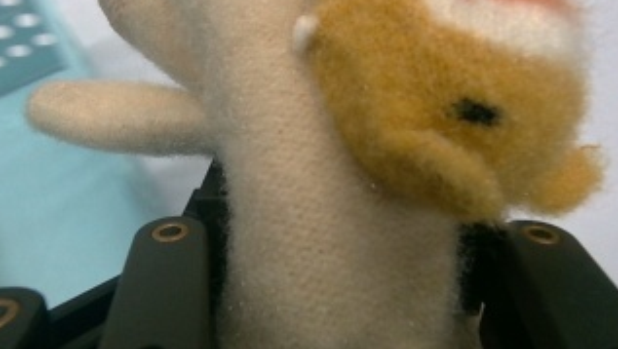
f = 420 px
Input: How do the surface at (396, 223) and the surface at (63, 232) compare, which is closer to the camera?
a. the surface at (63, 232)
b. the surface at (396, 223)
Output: b
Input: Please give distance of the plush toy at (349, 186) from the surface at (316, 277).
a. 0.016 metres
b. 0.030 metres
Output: a
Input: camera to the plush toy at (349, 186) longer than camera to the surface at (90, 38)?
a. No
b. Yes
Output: a
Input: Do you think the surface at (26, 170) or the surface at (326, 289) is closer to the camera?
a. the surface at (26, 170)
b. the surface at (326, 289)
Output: b
